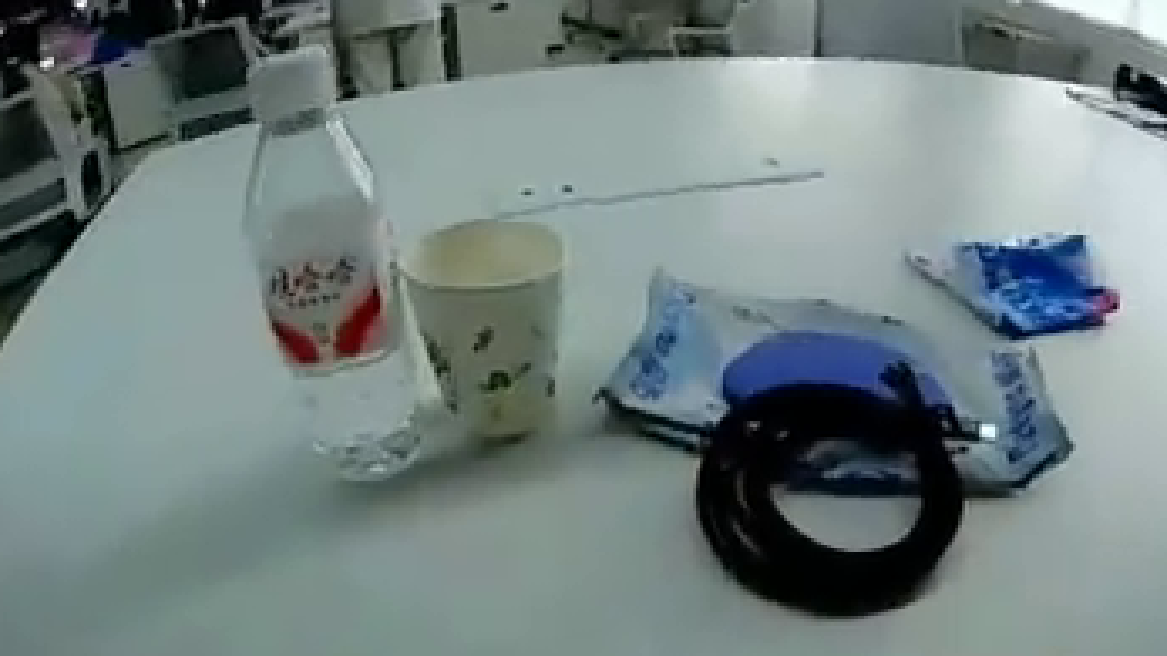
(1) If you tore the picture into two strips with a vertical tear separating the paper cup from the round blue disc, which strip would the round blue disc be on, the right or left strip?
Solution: right
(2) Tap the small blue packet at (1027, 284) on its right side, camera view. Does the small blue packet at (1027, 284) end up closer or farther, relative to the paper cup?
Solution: closer
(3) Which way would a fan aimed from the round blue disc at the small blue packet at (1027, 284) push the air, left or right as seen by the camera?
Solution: right
